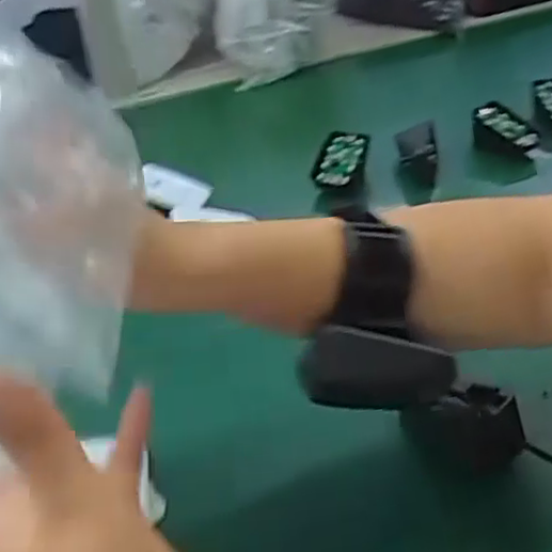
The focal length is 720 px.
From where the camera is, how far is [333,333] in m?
0.326

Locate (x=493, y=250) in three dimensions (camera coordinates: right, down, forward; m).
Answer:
(0.104, -0.012, 0.340)

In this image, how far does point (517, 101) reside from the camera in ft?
3.265

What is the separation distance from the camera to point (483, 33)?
982 millimetres

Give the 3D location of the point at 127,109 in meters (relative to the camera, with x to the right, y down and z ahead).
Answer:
(-0.174, -0.196, 0.830)

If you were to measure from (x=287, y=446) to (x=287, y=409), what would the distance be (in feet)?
0.069

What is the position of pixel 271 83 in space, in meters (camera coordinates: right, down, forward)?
(-0.005, -0.241, 0.879)

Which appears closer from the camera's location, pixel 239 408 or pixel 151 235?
pixel 151 235

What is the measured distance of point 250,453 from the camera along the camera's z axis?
0.426 m

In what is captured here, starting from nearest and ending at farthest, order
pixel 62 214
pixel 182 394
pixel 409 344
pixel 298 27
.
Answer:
pixel 62 214
pixel 409 344
pixel 182 394
pixel 298 27

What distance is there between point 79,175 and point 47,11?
780mm

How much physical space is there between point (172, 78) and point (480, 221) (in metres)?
0.626

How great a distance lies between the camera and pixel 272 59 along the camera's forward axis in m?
0.882

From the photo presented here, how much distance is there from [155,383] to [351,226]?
15.2cm

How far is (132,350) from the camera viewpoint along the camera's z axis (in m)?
0.409

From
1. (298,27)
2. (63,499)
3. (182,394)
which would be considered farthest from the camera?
(298,27)

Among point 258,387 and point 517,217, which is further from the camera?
point 258,387

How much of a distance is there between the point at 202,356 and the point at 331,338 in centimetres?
11.8

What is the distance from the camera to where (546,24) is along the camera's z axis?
999 millimetres

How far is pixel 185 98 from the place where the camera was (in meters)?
0.853

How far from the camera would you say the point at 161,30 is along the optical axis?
904 millimetres

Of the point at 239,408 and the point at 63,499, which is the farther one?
the point at 239,408

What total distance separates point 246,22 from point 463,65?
1.032 feet
